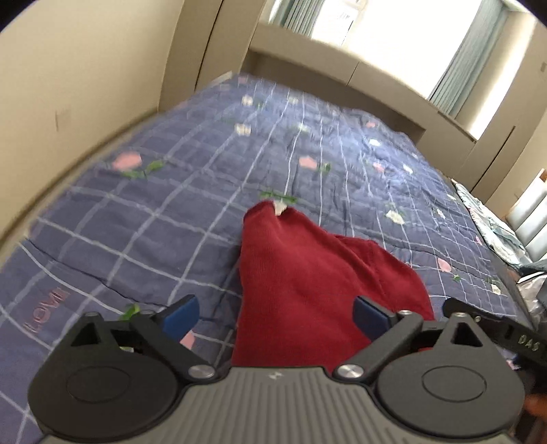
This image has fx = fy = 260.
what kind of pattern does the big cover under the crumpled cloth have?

it has a grid of pale lines with small flowers scattered over a dark blue background.

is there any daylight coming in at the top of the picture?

yes, bright light is coming in at the top right.

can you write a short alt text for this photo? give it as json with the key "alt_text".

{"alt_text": "a crumpled red cloth lying on a dark blue bedspread, with black gripper fingers in the foreground"}

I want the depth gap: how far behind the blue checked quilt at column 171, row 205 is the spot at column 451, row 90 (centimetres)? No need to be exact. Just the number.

126

